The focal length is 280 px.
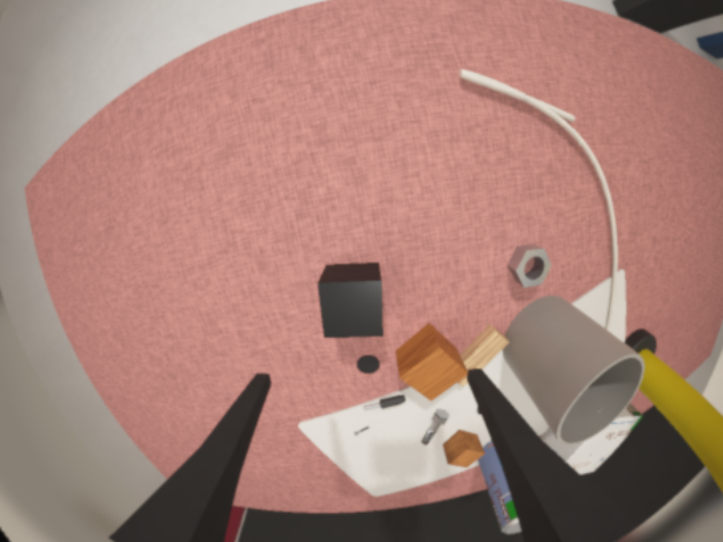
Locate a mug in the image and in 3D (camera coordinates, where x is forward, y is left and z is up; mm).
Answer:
[568, 365], at (154, -143, -67)

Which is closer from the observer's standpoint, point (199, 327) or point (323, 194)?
point (323, 194)

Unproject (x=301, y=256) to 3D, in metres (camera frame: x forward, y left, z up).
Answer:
(0.224, 0.048, 0.011)

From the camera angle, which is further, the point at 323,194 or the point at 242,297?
the point at 242,297

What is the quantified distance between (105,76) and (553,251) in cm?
203.0

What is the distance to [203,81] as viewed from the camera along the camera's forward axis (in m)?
0.177

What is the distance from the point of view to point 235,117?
189 mm

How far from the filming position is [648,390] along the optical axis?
0.197 metres

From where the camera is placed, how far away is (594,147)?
18.5cm

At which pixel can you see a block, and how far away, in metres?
(430, 362), 0.206 metres

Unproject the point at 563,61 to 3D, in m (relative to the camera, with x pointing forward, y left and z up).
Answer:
(0.161, -0.183, 0.189)

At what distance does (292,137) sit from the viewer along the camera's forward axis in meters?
0.195

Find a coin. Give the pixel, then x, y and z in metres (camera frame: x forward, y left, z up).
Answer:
(368, 363), at (0.253, -0.006, -0.085)

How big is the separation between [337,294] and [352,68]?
0.554 ft

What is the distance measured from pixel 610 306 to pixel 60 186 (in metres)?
0.672

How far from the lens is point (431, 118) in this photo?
0.188 m

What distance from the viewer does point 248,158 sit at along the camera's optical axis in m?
0.200

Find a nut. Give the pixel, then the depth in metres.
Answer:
[535,271], 0.217 metres

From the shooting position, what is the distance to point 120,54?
817mm

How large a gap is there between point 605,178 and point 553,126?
0.080m

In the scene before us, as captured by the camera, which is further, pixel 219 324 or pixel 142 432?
pixel 142 432

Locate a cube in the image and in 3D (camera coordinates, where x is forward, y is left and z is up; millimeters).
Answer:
(350, 300), at (189, 7, -19)

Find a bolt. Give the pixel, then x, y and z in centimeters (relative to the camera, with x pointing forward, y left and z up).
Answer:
[438,420], at (25.7, -7.7, -15.4)
